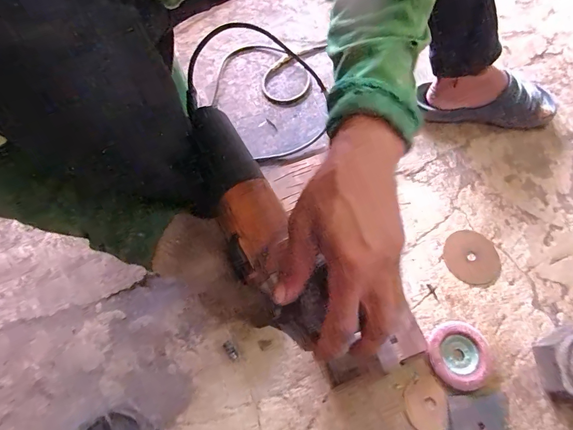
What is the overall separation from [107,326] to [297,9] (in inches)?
29.59

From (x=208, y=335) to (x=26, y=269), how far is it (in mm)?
311

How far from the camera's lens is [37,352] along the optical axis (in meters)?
0.53

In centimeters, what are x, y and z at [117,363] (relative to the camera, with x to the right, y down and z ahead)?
(-23.1, 20.3, 51.0)

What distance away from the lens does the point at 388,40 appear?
251 millimetres

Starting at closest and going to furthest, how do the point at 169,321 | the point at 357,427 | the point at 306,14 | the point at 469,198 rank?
the point at 357,427 < the point at 169,321 < the point at 469,198 < the point at 306,14

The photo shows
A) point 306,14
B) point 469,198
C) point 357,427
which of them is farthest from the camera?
point 306,14

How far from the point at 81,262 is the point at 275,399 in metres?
0.36

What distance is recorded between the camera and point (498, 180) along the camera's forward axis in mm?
599

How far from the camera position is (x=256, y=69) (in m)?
0.73

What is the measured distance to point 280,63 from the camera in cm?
72.3

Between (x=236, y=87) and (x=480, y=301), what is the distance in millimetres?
586

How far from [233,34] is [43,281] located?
598mm

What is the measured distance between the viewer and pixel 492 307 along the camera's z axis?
521mm

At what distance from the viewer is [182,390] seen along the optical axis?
0.50m

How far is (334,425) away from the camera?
47.2 centimetres

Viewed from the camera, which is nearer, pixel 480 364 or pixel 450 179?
pixel 480 364

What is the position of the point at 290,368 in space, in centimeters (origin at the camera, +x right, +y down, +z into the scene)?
(0.7, 21.0, 49.8)

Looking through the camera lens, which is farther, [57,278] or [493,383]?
[57,278]

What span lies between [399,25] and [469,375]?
0.46 m

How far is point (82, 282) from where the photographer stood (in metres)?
0.56

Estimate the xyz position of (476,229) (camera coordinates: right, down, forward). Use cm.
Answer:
(31.7, 2.3, 56.9)

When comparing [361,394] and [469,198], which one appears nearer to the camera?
[361,394]
